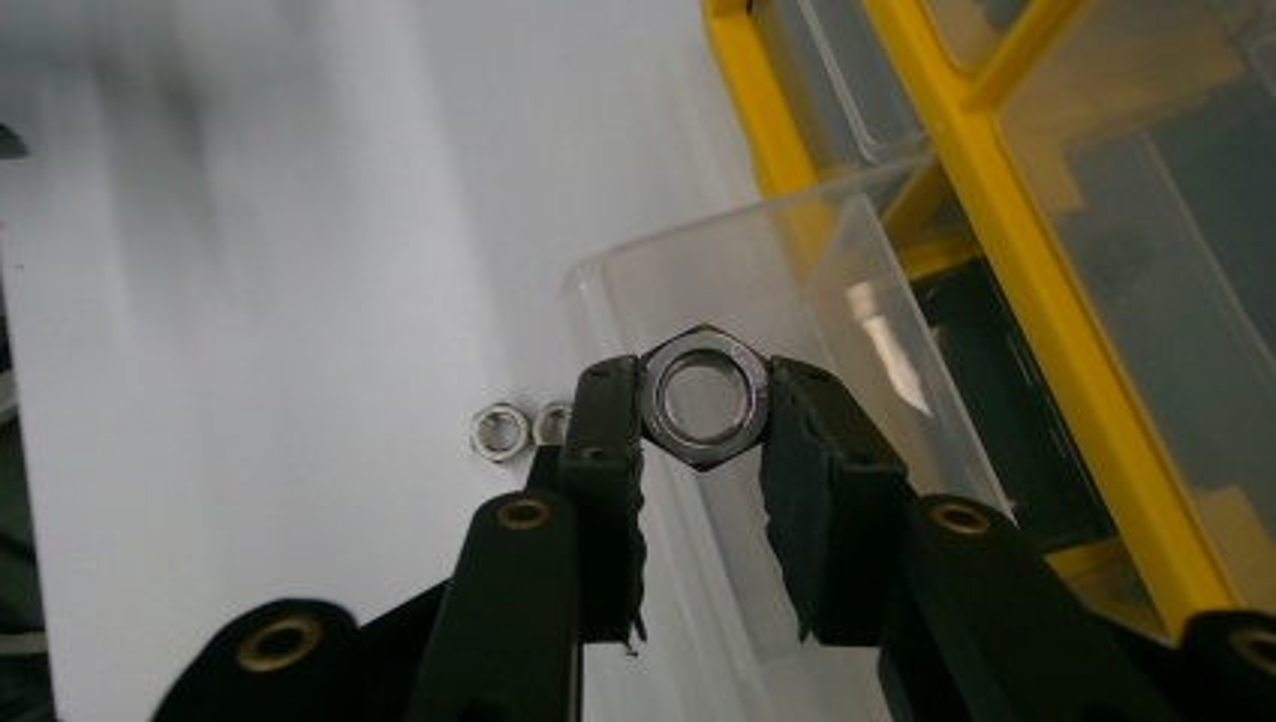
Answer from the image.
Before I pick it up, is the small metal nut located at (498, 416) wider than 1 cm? Yes
